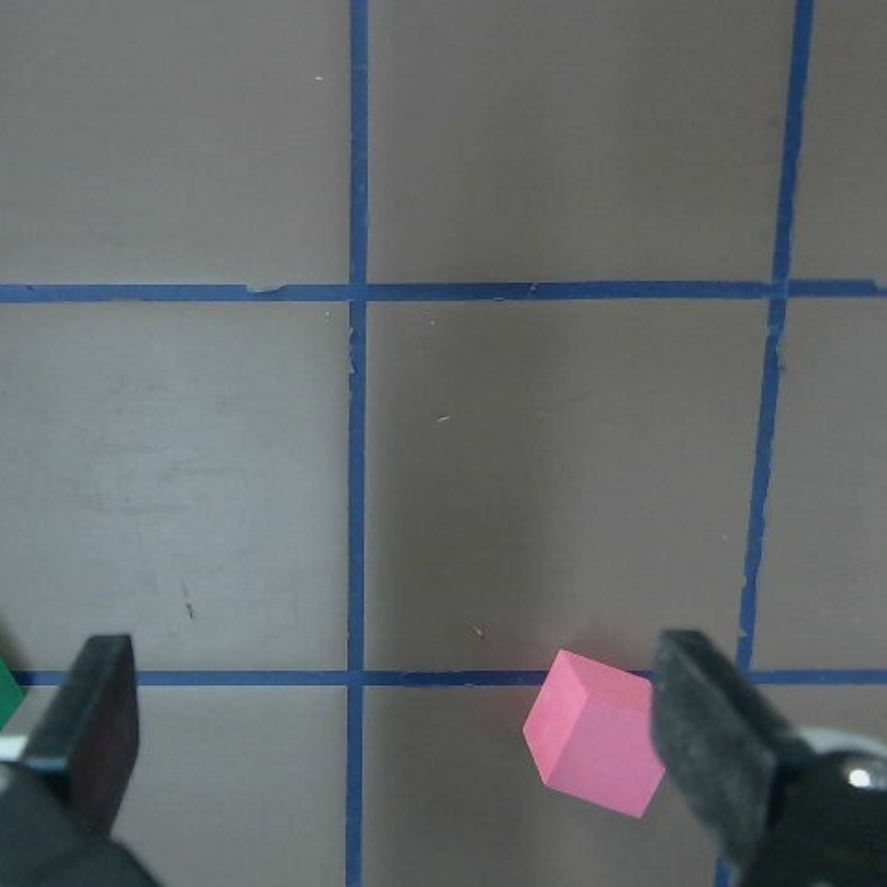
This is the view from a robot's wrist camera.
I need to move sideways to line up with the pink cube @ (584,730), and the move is 5 inches right.
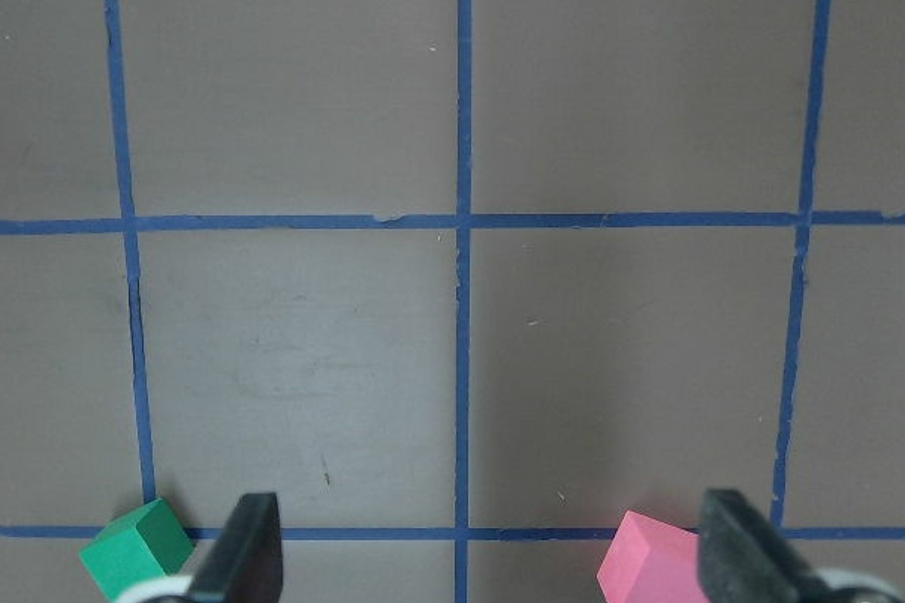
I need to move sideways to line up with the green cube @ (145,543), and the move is 9 inches left.
